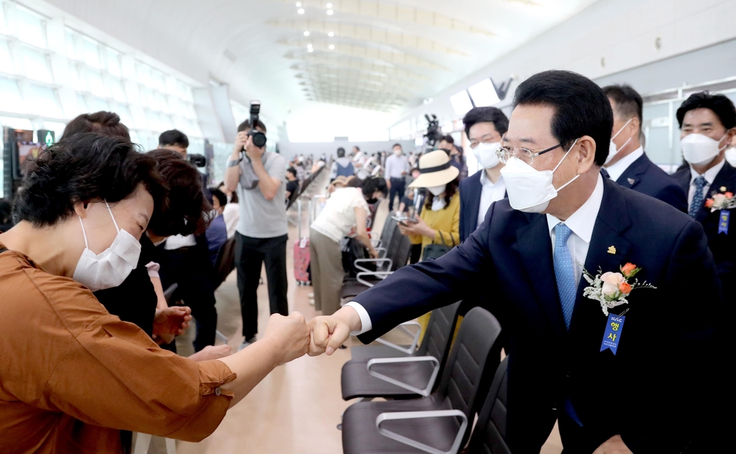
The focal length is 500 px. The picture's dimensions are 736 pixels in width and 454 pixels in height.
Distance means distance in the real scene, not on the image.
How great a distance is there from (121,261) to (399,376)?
1804 millimetres

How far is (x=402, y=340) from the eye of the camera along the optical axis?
15.1ft

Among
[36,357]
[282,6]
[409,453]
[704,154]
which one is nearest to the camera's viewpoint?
[36,357]

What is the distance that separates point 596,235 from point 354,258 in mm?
4068

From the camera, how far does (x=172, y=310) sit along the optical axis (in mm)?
2076

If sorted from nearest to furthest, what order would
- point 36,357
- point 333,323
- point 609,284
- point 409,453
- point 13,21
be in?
point 36,357, point 609,284, point 333,323, point 409,453, point 13,21

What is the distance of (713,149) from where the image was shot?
2949 mm

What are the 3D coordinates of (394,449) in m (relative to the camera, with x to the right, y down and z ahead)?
(0.11, 0.92, 2.06)

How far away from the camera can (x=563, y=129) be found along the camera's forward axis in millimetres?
1322

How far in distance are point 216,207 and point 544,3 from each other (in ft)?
28.3

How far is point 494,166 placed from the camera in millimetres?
2814

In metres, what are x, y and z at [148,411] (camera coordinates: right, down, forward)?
(-0.46, 0.39, 1.06)

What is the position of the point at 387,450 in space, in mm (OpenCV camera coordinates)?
(78, 918, 2057)

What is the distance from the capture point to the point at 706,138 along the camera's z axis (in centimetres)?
296

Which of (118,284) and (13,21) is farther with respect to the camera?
(13,21)

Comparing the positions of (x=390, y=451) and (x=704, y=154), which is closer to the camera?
(x=390, y=451)

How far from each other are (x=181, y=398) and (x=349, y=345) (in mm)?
3437

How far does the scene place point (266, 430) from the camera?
10.00 ft

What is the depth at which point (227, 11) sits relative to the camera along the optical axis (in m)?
15.6

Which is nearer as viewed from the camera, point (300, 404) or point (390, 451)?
point (390, 451)

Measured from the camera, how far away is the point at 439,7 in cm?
1394

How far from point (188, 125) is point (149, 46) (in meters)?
5.08

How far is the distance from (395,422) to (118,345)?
5.07 feet
